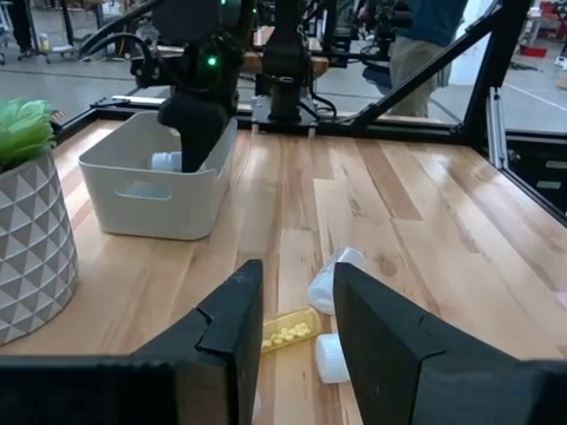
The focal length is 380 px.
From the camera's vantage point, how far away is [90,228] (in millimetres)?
417

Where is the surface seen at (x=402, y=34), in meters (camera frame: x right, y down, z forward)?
(0.498, -0.749, 1.629)

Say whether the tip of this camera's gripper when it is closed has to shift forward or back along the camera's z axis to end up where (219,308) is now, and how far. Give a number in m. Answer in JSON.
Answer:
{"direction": "back", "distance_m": 0.034}

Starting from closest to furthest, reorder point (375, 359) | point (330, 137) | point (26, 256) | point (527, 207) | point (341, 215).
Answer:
point (375, 359)
point (26, 256)
point (341, 215)
point (527, 207)
point (330, 137)

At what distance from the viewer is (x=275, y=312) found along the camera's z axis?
33.8cm

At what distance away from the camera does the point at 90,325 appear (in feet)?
0.986

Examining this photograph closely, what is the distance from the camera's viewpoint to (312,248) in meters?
0.421

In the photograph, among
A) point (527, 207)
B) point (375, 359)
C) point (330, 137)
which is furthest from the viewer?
point (330, 137)

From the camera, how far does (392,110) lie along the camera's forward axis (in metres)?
0.851

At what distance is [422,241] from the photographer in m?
0.447

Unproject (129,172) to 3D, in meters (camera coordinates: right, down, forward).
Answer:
(-0.149, -0.038, 0.364)

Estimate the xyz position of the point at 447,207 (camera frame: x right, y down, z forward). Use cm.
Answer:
(22.0, -0.7, 52.5)

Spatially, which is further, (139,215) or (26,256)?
(139,215)

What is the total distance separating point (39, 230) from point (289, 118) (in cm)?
54.6

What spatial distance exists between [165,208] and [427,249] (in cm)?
28.7

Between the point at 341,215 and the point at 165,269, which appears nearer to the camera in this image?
the point at 165,269

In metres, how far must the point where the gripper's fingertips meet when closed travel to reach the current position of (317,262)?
0.295

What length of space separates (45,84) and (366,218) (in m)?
4.198

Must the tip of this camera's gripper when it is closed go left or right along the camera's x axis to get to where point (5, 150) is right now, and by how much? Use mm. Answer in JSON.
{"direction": "left", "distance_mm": 188}

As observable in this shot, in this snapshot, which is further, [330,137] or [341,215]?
[330,137]

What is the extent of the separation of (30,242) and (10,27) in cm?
570.4

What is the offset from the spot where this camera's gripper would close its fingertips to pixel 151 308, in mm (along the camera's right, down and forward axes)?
(-119, 62, 213)

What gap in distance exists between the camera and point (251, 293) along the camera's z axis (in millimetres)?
84

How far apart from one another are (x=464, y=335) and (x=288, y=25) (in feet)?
2.178

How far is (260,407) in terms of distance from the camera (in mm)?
260

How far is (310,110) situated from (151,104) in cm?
33.5

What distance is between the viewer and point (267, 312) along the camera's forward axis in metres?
0.337
